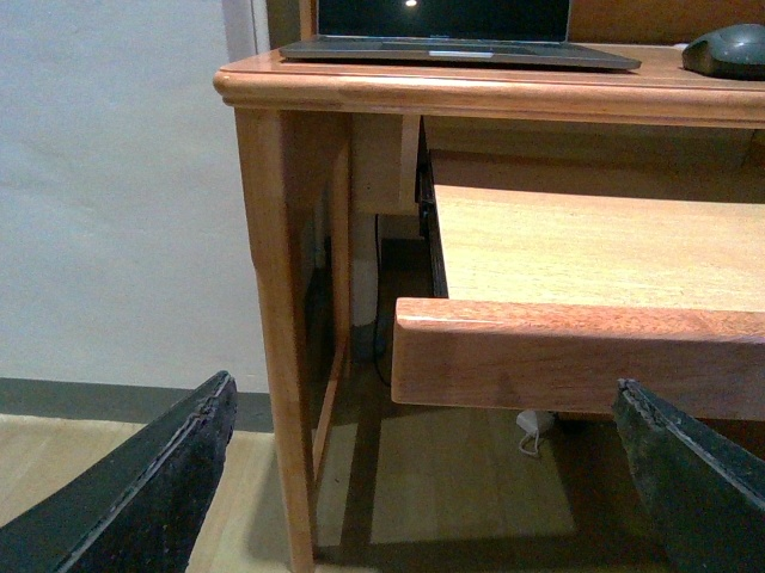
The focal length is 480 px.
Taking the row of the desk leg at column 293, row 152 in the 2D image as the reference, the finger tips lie below it.
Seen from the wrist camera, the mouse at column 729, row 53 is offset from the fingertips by 26 cm to the right.
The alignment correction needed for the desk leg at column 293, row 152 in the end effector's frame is 8 cm to the left and 3 cm down.
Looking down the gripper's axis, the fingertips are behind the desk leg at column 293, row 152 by 34 cm.
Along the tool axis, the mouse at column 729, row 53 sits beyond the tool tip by 34 cm.
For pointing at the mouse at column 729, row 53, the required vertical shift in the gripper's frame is up.
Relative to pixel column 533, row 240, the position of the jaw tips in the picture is lower.
